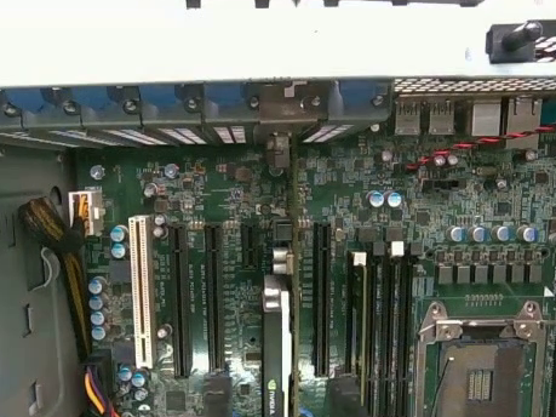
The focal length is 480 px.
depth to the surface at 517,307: 28.4 cm
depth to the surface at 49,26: 11.4 cm
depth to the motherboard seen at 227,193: 27.1 cm
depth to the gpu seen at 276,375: 20.0 cm
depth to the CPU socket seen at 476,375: 28.5 cm
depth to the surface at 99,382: 24.8 cm
